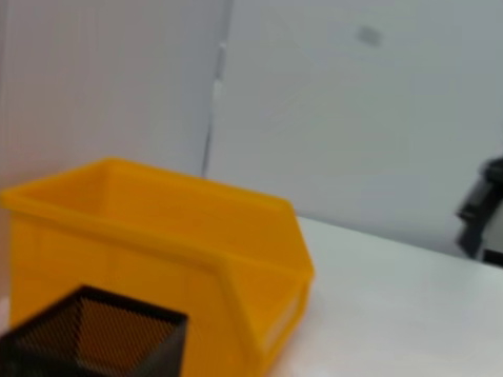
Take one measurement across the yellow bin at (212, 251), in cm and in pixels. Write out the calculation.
True size ~ 24.0 cm
Opposite edges: (11, 232), (305, 306)
Size in pixels = sqrt((305 - 11)**2 + (306 - 232)**2) = 303 px
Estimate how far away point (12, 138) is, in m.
0.514
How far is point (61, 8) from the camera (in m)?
0.538
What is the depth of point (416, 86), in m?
0.841
